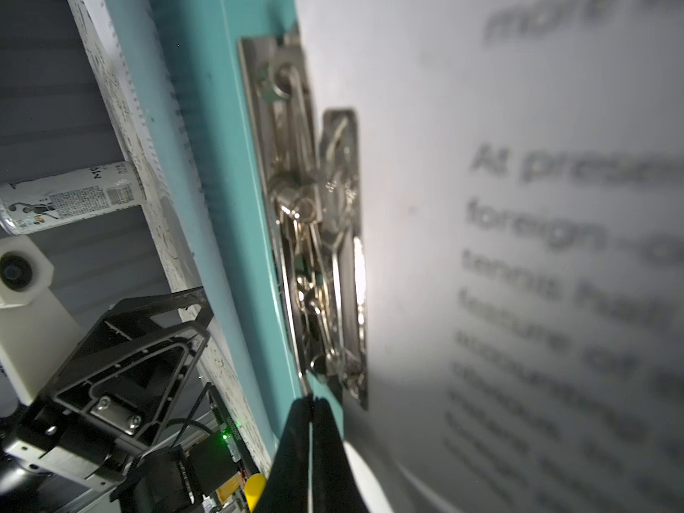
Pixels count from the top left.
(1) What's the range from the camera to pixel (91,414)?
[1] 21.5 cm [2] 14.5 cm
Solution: 2
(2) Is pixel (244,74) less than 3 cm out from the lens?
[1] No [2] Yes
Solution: 1
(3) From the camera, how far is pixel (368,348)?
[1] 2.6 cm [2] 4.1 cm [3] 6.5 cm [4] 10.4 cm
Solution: 3
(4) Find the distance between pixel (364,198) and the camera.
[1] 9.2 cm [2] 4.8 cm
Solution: 2
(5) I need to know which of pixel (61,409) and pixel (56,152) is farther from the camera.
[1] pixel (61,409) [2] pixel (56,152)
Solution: 2
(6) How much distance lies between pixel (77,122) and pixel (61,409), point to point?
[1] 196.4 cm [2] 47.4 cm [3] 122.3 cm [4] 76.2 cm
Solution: 2
